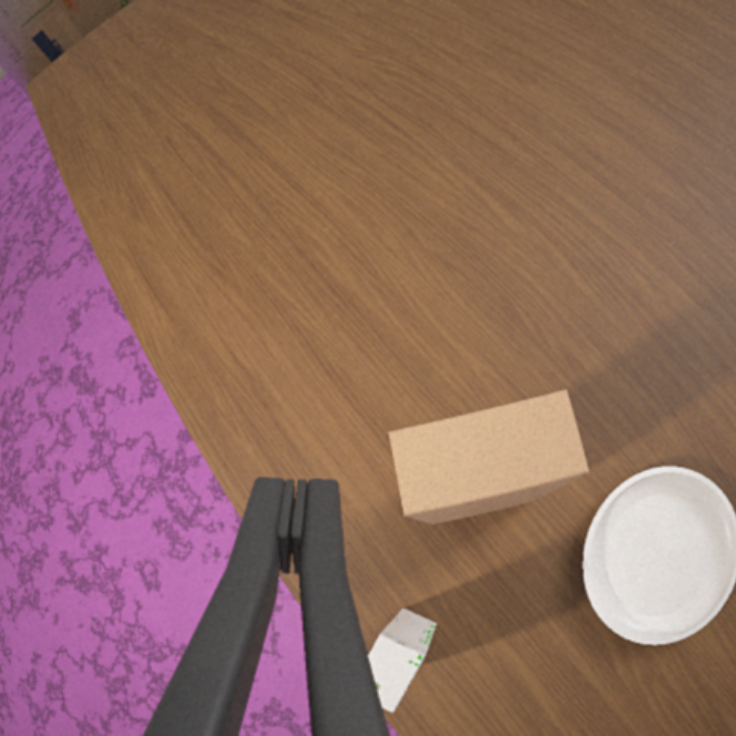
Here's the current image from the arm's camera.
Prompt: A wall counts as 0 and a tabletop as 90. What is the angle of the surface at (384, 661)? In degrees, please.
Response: 90 deg.

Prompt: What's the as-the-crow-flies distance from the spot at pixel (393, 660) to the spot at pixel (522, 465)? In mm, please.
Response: 138 millimetres.

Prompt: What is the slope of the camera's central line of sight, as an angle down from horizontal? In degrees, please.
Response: 68 deg.

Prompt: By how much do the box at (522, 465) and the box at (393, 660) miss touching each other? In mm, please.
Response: 67 millimetres.

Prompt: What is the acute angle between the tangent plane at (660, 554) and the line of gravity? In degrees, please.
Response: 90 deg.

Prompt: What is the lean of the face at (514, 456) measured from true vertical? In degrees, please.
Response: 90 deg.

